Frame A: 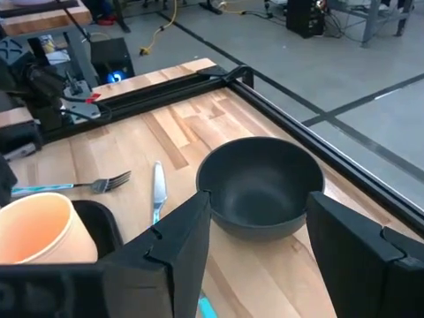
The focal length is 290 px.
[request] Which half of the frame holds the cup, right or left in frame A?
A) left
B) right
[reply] A)
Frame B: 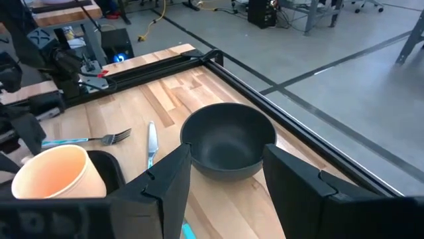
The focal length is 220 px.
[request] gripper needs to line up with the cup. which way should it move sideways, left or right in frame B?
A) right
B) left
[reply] B)
